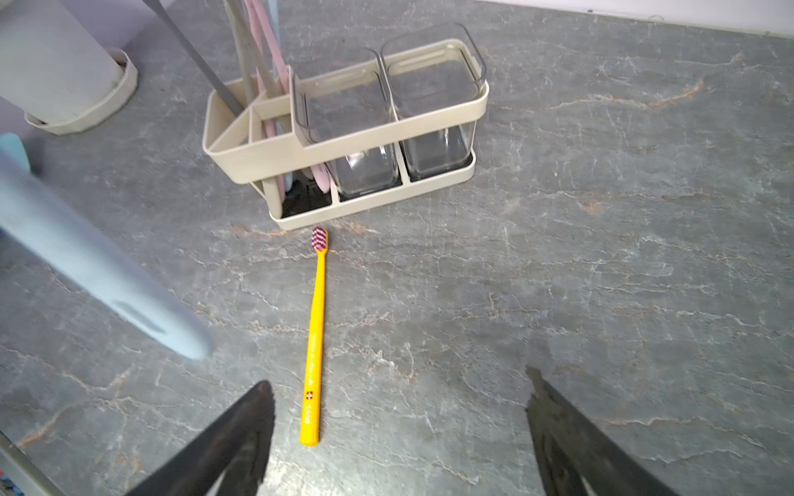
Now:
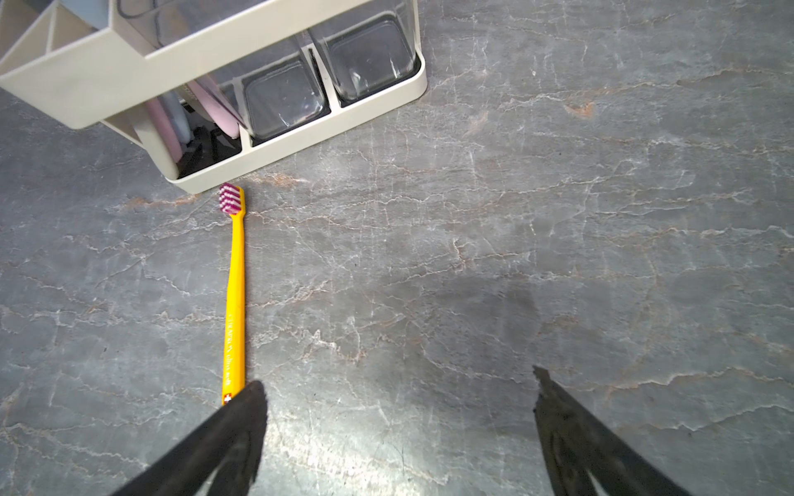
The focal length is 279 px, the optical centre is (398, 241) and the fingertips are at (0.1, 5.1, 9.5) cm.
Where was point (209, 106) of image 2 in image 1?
[315, 169]
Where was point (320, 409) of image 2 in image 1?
[379, 413]
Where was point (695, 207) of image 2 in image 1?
[673, 292]
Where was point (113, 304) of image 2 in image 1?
[214, 309]
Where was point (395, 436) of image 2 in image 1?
[438, 441]
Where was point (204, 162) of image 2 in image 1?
[298, 207]
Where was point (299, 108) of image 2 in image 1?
[378, 178]
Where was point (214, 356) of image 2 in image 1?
[295, 361]
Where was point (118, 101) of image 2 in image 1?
[274, 170]
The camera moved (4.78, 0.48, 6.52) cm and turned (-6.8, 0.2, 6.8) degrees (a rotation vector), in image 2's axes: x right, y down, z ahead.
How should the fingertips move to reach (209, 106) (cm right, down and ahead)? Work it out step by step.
Match in image 1: (315, 169)
Lens distortion: small
With the camera's turn undone = (315, 169) rotated by (6.8, -0.2, -6.8) degrees = (301, 143)
Parallax in x = 301 - 209 = 92 px
Pixels from centre = 301 - 398 = -97 px
Depth = (focal length × move right - pixels from centre × move ahead) / parallax = (279 × 4.78 - (-97) × 6.52) / 92 = (1333.62 - (-632.44)) / 92 = 1966.06 / 92 = 21.4 cm
Right of the camera ≈ -14.6 cm
Down from the camera ≈ -9.6 cm
From the fingertips = (right, down, depth) - fingertips = (-14.6, -9.6, 21.4) - (0.1, 5.1, 9.5) = (-14.7, -14.7, 11.9) cm
Between the fingers? no
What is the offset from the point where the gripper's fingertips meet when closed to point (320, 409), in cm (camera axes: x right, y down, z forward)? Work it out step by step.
Match in image 1: (379, 413)
Lens distortion: small
With the camera's turn undone = (379, 413) rotated by (6.8, -0.2, -6.8) degrees = (397, 371)
Parallax in x = 397 - 320 = 77 px
Pixels from centre = 397 - 398 = -1 px
Depth = (focal length × move right - pixels from centre × move ahead) / parallax = (279 × 4.78 - (-1) × 6.52) / 77 = (1333.62 - (-6.52)) / 77 = 1340.14 / 77 = 17.4 cm
Right of the camera ≈ -4.9 cm
Down from the camera ≈ 9.8 cm
From the fingertips = (right, down, depth) - fingertips = (-4.9, 9.8, 17.4) - (0.1, 5.1, 9.5) = (-5.0, 4.7, 7.9) cm
Between the fingers? no
